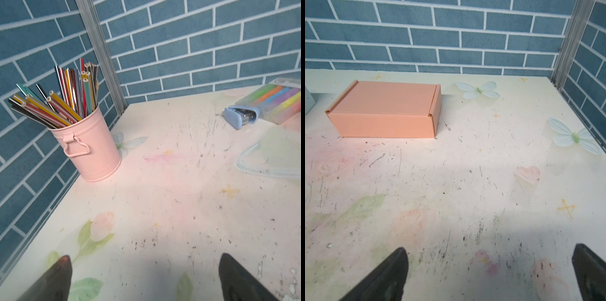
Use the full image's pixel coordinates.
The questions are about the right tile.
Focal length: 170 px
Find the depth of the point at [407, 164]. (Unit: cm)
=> roughly 27.3 centimeters
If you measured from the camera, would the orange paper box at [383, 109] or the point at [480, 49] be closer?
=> the orange paper box at [383, 109]
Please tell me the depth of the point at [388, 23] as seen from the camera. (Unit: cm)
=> roughly 46.3 centimeters
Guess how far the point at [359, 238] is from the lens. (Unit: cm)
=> roughly 20.5 centimeters
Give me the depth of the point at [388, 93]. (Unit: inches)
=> roughly 13.1 inches
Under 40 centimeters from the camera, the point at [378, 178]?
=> yep
